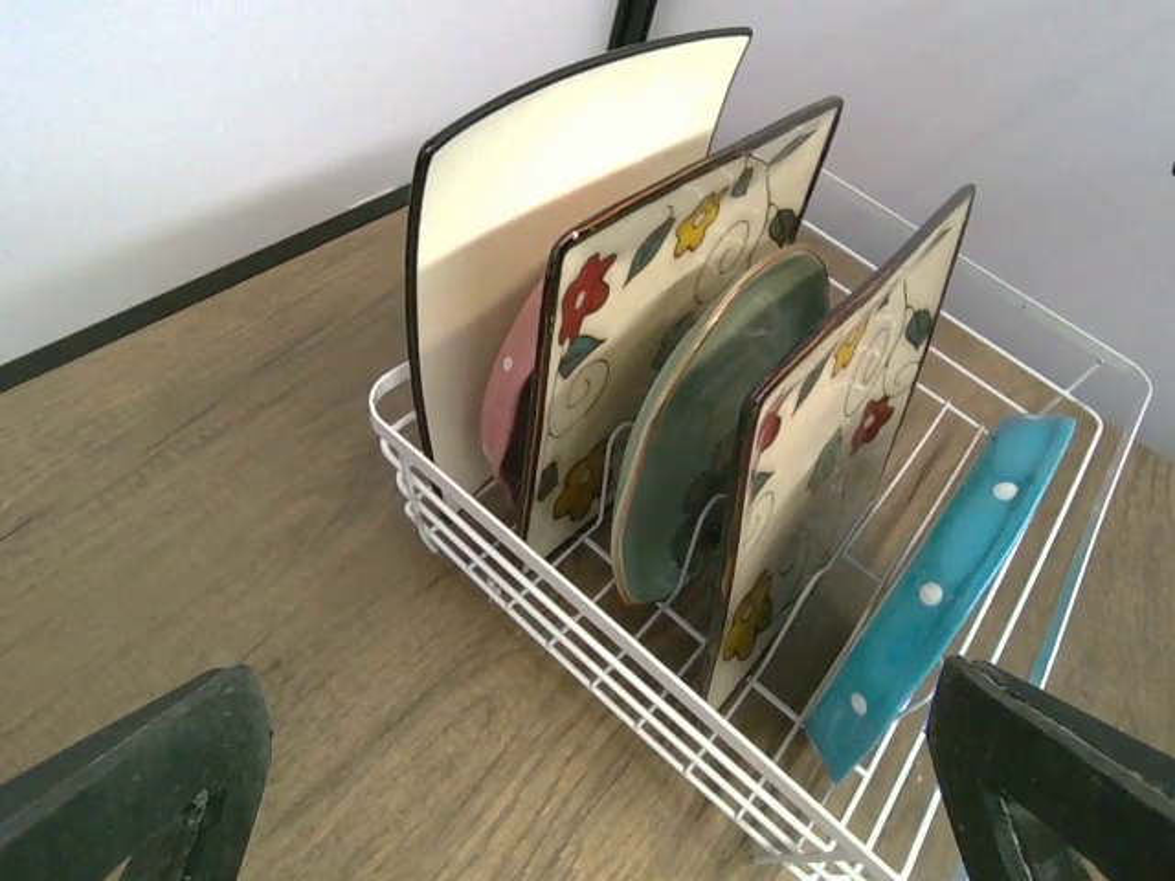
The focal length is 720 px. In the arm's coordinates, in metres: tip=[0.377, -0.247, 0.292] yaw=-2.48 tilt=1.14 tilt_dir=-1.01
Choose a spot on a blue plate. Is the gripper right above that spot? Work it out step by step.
Blue plate: at (915, 623)
Going straight down, the gripper lands: below the image
Error right in the image ~ 0.149 m
Error up in the image ~ 0.087 m
Image right, in the arm's axes = (cos(yaw), sin(yaw)) = (cos(-2.48), sin(-2.48)) = (-0.789, -0.614)
Image up, in the arm's axes = (-sin(yaw), cos(yaw)) = (0.614, -0.789)
Move = error right * image right + error up * image up = 0.149 * (-0.789, -0.614) + 0.087 * (0.614, -0.789) = (-0.064, -0.160) m
Target = tip + move = (0.377, -0.247) + (-0.064, -0.160) = (0.313, -0.407) m
Length of the move = sqrt((-0.064)**2 + (-0.160)**2) = 0.172 m
Lined up (within 0.02 m)? 0.172 >= 0.02, so no
